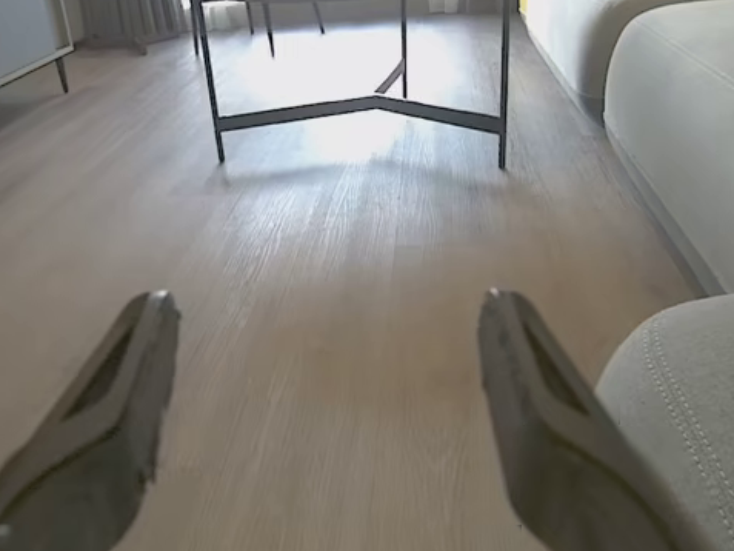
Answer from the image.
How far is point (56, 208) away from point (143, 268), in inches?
Approximately 18.7 inches

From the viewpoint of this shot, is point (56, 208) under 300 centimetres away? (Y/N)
Y

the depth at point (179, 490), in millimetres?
Approximately 906 millimetres

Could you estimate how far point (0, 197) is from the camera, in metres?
Approximately 1.848 metres

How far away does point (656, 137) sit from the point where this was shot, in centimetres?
Approximately 128.4 centimetres

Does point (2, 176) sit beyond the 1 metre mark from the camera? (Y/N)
Y

